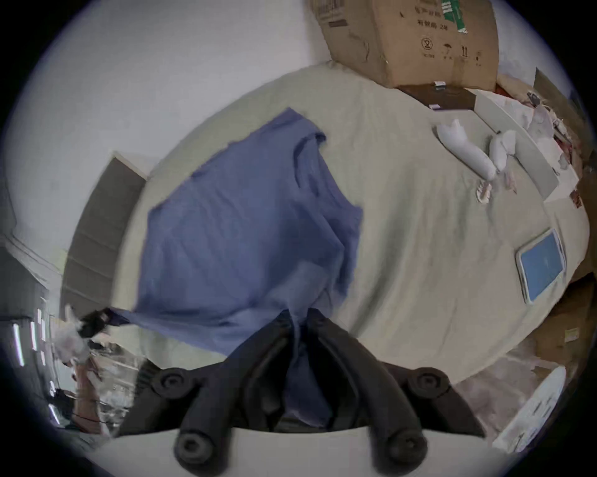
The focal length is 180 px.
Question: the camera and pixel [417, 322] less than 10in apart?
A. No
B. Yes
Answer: B

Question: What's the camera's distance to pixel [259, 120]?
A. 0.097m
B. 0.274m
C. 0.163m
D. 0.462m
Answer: D

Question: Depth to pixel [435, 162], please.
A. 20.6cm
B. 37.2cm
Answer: A

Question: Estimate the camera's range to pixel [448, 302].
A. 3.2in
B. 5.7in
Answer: B

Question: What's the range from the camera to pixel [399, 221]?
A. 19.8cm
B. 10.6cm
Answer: A

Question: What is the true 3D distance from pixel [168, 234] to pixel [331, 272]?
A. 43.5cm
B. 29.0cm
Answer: A

